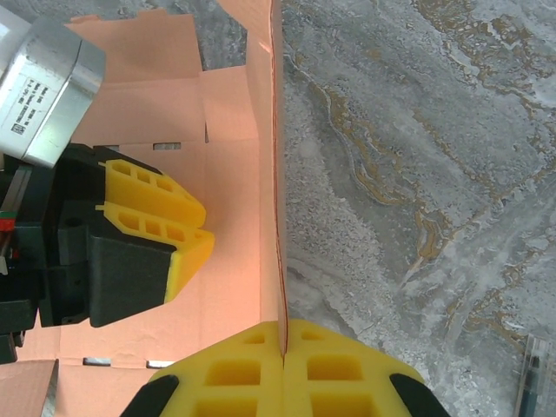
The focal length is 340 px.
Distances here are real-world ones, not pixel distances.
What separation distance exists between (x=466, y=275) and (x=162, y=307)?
18.6cm

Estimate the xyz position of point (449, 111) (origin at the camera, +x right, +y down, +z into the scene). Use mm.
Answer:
(106, -61, 210)

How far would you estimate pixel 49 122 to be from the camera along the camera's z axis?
4.39 inches

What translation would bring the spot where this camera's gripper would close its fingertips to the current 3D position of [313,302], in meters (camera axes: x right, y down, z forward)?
(0.020, 0.023, 0.118)

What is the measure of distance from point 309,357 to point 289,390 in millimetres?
12

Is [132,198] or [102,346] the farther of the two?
[102,346]

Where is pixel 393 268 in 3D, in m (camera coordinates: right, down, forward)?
(0.070, 0.036, 0.207)

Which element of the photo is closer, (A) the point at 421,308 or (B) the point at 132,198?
(B) the point at 132,198

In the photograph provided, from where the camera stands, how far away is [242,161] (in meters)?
0.217

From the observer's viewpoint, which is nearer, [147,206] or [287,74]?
[147,206]

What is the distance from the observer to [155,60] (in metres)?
0.215

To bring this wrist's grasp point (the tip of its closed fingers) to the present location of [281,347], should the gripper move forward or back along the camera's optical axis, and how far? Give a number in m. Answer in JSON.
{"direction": "back", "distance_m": 0.018}

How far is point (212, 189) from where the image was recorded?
0.218 metres

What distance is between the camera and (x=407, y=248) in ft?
0.678

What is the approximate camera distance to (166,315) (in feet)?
0.691

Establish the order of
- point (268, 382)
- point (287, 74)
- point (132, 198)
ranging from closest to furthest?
1. point (268, 382)
2. point (132, 198)
3. point (287, 74)

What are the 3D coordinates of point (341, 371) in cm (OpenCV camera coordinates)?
(1.3, 3.5, 7.3)

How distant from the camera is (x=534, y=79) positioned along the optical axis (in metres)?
0.205

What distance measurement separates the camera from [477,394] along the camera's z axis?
195 mm

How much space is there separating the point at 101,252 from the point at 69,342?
11.9 centimetres

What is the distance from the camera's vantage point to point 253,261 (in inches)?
8.33

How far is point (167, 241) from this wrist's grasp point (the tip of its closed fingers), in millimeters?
87

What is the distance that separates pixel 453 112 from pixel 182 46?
0.177 metres

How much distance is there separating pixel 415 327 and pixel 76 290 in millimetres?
184

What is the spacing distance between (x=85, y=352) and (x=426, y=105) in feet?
0.873

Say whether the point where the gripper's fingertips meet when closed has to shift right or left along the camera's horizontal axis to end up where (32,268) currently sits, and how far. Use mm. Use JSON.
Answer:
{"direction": "left", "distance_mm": 100}

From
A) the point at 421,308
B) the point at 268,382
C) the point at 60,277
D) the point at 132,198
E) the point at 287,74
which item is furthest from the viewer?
the point at 287,74
